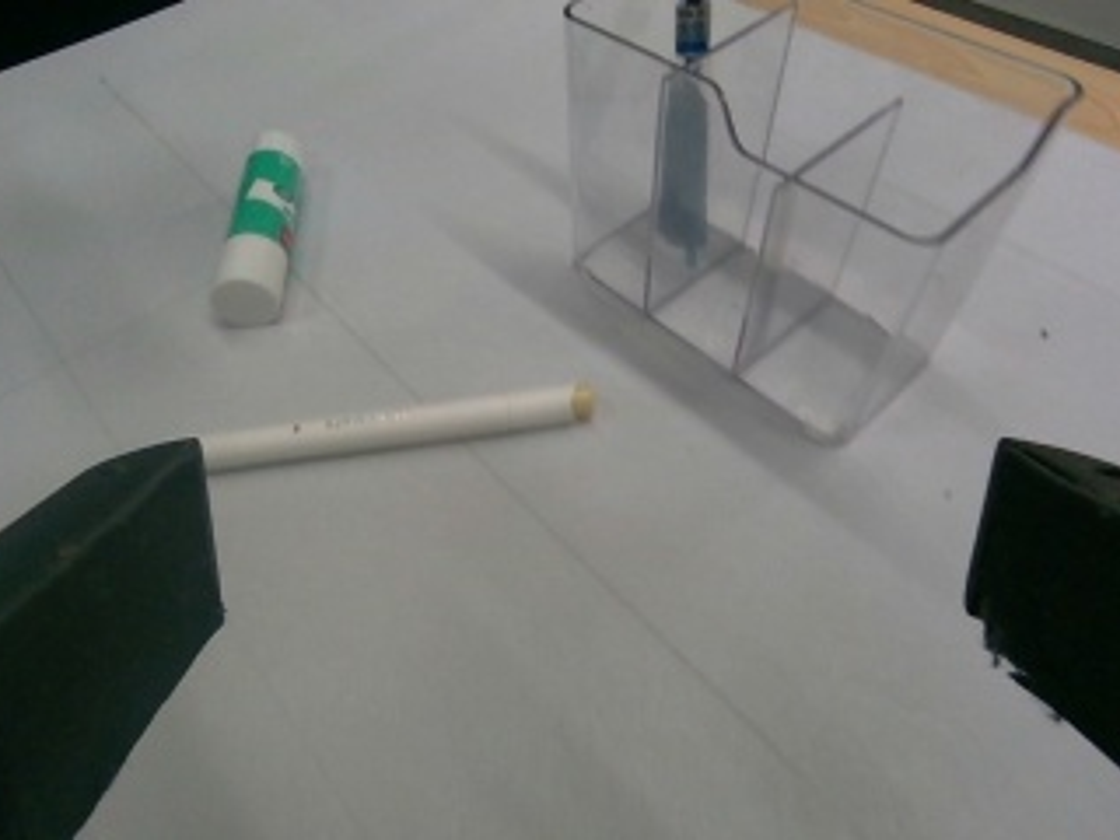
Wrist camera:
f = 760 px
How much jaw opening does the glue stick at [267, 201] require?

approx. 1.0 inches

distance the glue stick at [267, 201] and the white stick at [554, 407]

approx. 5.9 inches

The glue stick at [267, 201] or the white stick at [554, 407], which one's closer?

the white stick

